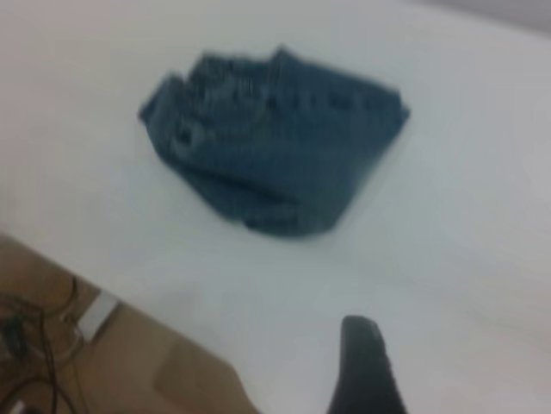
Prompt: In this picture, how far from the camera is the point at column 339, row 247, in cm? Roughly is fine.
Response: Its depth is about 55 cm.

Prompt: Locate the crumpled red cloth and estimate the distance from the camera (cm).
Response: This image doesn't seem to have a crumpled red cloth in it.

